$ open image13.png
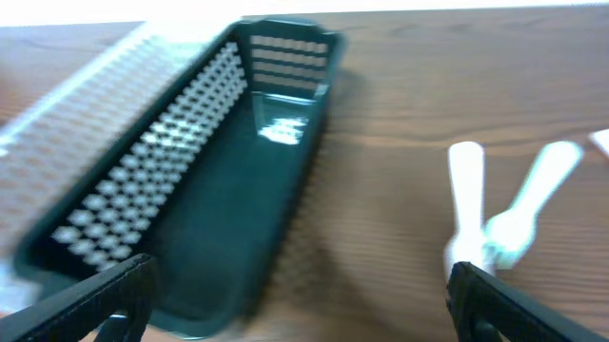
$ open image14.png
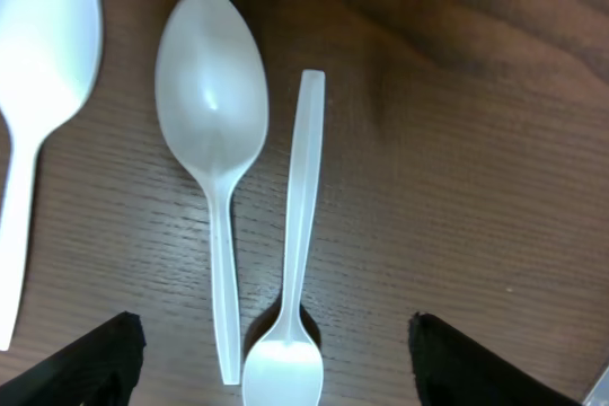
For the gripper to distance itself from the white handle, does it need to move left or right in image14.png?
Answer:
right
